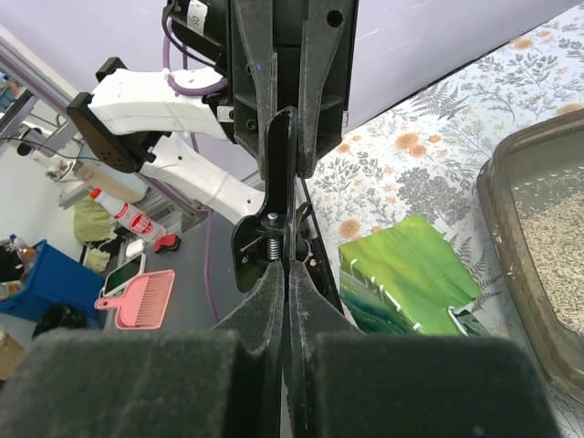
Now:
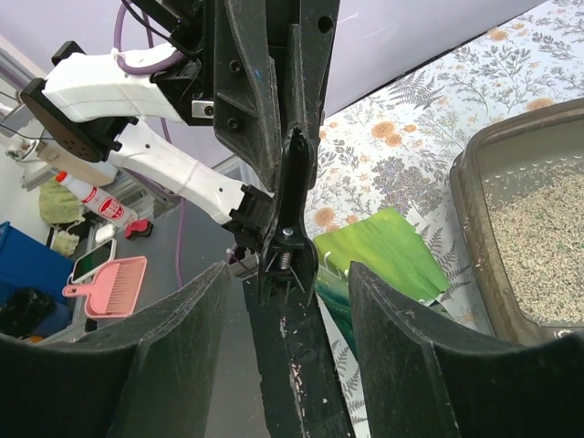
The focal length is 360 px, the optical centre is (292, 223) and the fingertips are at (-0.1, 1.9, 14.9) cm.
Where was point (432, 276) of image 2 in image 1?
[463, 283]
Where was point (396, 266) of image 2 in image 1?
[424, 273]
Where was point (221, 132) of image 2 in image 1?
[239, 133]
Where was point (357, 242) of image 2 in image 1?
[383, 249]
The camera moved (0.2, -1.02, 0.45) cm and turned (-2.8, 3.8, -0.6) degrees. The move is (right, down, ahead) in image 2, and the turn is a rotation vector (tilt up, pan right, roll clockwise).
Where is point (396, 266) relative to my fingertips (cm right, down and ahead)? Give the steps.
Same point in image 1: (424, 273)
Lens distortion: small
Without the rotation = (424, 273) rotated by (2.8, -3.8, 0.6) degrees = (396, 256)
Disparity in y = 256 − 266 = -10 px
Pixels from centre = 256 − 223 = 33 px
Depth = (focal length × move down − pixels from centre × move ahead) / disparity = (360 × (-1.02) − 33 × 0.45) / (-10) = (-367.2 − 14.85) / (-10) = -382.05 / (-10) = 38.2 cm
Right of the camera ≈ 11.1 cm
Down from the camera ≈ 4.7 cm
From the fingertips = (right, down, depth) − fingertips = (11.1, 4.7, 38.2) − (-0.1, 1.9, 14.9) = (11.2, 2.8, 23.3) cm
Between the fingers? no
